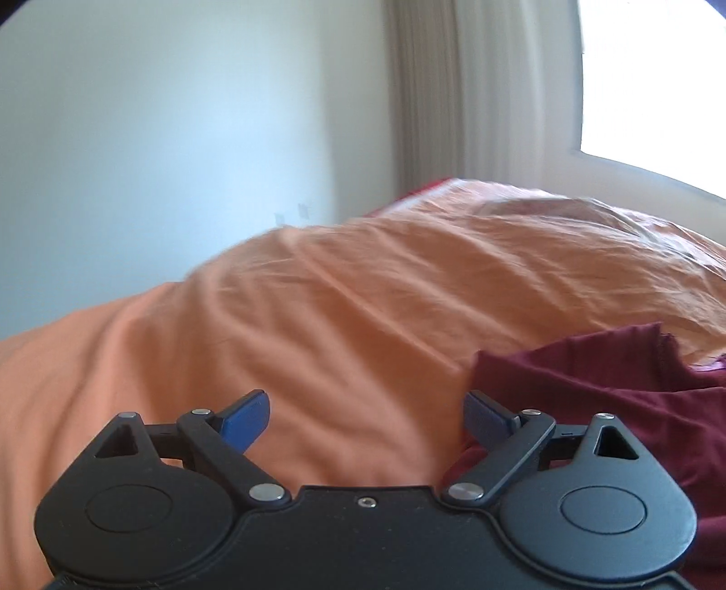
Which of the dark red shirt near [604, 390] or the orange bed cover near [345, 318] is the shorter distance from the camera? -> The dark red shirt.
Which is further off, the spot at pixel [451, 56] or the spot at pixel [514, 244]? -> The spot at pixel [451, 56].
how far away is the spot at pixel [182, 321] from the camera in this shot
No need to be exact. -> Approximately 12in.
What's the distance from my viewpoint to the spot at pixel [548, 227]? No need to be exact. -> Approximately 15in.
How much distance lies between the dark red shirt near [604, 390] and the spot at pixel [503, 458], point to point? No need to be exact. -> Approximately 8in.
